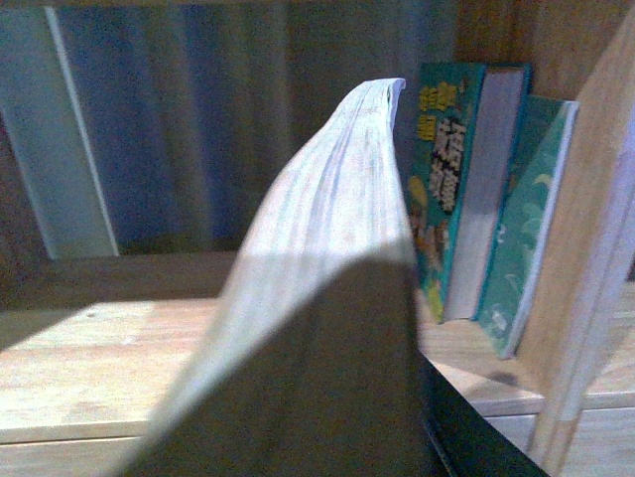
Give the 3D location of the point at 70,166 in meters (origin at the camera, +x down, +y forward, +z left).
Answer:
(-0.122, 0.615, 0.386)

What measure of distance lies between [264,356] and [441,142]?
1.182ft

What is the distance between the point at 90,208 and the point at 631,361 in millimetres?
739

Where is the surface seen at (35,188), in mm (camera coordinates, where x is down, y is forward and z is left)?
(-88, 616, 443)

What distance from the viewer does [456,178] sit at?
0.355 metres

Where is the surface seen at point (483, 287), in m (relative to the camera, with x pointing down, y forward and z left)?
(0.044, 0.399, -0.168)

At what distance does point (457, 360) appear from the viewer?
37.4 cm

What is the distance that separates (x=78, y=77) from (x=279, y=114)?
0.291m

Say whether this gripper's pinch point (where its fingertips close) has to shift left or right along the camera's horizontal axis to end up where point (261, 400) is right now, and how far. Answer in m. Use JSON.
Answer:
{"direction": "left", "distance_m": 0.019}

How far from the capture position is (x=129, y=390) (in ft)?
1.157

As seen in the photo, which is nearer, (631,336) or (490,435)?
(490,435)

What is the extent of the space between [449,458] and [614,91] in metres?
0.264

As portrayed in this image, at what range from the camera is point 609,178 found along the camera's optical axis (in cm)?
24.2

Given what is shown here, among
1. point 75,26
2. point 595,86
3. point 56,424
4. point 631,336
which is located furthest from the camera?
point 75,26

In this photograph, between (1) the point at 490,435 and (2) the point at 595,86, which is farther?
(2) the point at 595,86

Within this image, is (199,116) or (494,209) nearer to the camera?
(494,209)

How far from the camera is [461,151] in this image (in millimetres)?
345

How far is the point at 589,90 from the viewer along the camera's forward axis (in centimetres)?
25.4

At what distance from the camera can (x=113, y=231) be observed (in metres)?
0.668

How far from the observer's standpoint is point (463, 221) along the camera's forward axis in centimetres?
36.2

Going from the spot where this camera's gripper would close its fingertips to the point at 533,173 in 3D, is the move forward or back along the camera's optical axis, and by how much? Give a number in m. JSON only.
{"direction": "forward", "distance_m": 0.209}

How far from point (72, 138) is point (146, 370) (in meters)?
0.416

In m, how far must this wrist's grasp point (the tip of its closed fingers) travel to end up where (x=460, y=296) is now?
0.335

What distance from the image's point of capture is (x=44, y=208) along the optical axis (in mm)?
628

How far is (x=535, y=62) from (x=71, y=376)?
1.605 ft

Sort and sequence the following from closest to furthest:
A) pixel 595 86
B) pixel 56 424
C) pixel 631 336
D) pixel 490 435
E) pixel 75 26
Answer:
pixel 490 435 < pixel 595 86 < pixel 56 424 < pixel 631 336 < pixel 75 26

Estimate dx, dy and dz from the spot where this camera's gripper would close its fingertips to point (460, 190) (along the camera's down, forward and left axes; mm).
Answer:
(-69, 248, -118)
